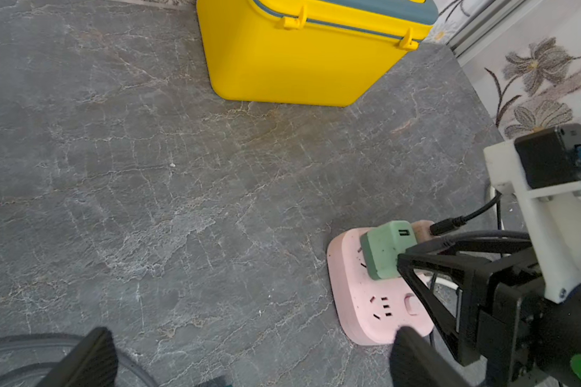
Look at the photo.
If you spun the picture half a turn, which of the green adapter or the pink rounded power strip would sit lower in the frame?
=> the green adapter
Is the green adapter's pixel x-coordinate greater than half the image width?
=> yes
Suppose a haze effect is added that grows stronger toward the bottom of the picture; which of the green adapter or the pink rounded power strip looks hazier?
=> the pink rounded power strip
